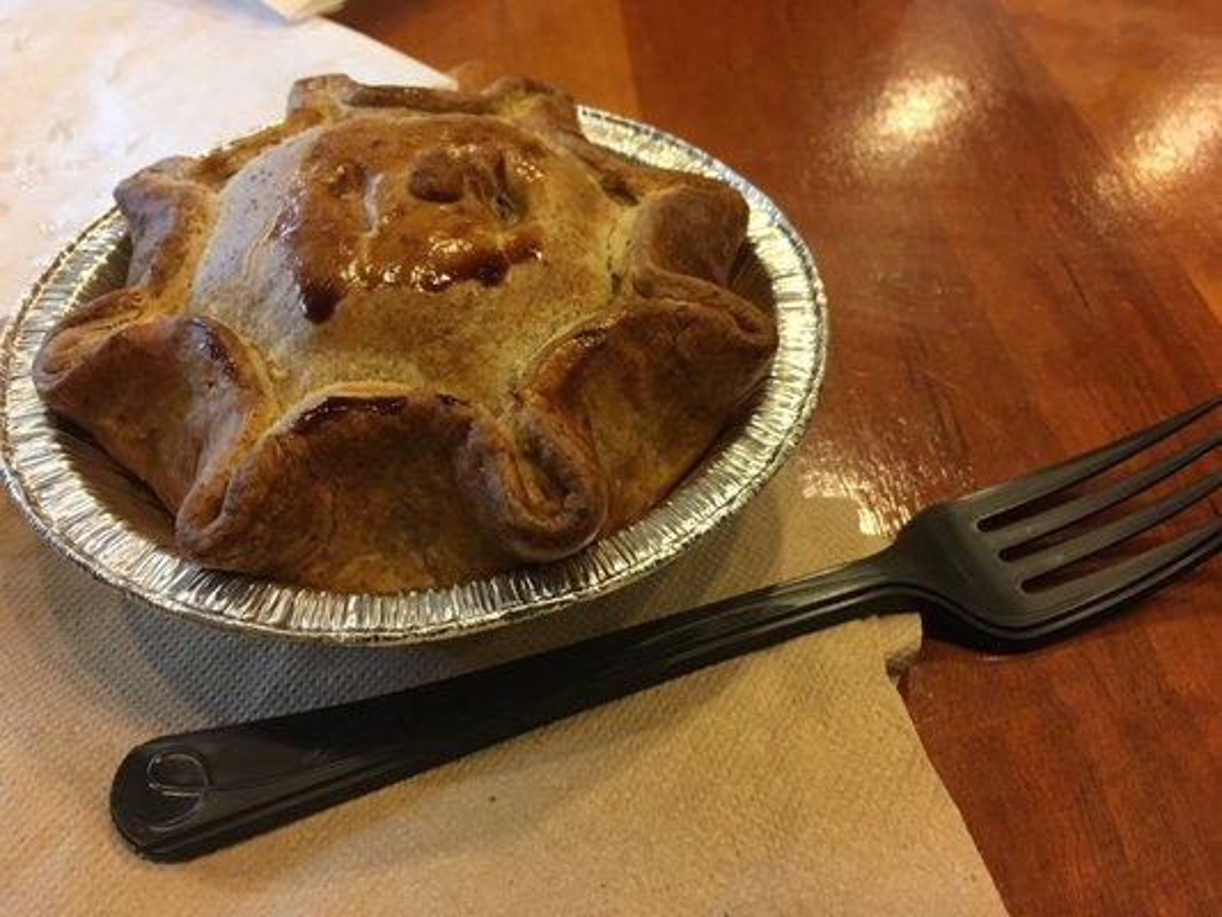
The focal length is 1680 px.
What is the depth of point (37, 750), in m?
0.23
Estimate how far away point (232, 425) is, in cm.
22.4
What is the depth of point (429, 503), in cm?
22.6
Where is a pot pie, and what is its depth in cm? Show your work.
Location: (413, 338)
Opposite edges: (35, 372), (764, 310)
Apparent size = sqrt((764 - 35)^2 + (372 - 310)^2) = 732 px
Real size: about 10.0 cm
Distance = focal length * real size / apparent size = 1680 * 10.0 / 732 = 23.0 cm
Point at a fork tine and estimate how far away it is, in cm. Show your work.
Location: (1081, 466)
Opposite edges: (973, 505), (1220, 402)
Apparent size = sqrt((1220 - 973)^2 + (505 - 402)^2) = 268 px
Real size: about 4.2 cm
Distance = focal length * real size / apparent size = 1680 * 4.2 / 268 = 26.3 cm
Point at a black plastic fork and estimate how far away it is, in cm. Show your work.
Location: (670, 647)
Opposite edges: (111, 812), (1211, 491)
Apparent size = sqrt((1211 - 111)^2 + (812 - 491)^2) = 1146 px
Real size: about 16.2 cm
Distance = focal length * real size / apparent size = 1680 * 16.2 / 1146 = 23.7 cm
